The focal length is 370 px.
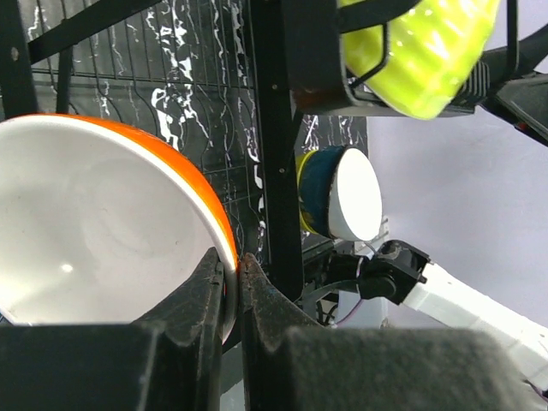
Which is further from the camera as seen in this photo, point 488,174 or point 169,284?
point 488,174

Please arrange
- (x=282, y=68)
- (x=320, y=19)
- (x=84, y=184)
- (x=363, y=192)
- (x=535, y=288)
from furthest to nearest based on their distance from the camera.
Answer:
(x=535, y=288), (x=363, y=192), (x=282, y=68), (x=84, y=184), (x=320, y=19)

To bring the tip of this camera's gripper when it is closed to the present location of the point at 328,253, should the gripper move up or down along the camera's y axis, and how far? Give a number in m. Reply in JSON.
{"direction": "down", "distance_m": 0.061}

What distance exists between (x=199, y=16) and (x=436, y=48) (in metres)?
0.340

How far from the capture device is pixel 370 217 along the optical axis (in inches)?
19.21

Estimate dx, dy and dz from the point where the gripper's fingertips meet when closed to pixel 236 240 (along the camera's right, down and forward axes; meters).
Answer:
(-0.029, 0.023, 0.302)

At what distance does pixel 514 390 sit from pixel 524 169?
809mm

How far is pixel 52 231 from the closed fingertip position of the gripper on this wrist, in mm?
77

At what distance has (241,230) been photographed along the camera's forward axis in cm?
45.6

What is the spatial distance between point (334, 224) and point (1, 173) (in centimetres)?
36.8

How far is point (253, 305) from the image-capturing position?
3.36 inches

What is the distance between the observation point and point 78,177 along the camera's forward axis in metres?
0.140

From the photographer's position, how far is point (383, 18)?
101mm

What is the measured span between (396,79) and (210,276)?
0.085m

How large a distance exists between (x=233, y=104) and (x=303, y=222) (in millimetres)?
169

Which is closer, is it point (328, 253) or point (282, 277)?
point (282, 277)

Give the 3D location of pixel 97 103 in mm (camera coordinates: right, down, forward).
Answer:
(-149, -86, 299)

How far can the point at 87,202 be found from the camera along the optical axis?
0.489 ft

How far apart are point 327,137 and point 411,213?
0.309 m

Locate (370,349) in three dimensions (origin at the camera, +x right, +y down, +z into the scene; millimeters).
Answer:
(8, 12, 33)

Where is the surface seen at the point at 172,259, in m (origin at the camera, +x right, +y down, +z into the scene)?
(-0.044, 0.024, 0.157)

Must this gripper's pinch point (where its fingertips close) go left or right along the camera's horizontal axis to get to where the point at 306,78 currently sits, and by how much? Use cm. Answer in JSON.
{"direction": "right", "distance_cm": 2.6}

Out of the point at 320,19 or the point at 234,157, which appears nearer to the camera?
the point at 320,19

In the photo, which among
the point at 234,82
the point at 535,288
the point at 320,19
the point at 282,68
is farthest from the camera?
the point at 535,288

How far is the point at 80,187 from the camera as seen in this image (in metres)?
0.144

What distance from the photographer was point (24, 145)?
0.118m

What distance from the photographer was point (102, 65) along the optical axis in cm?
30.2
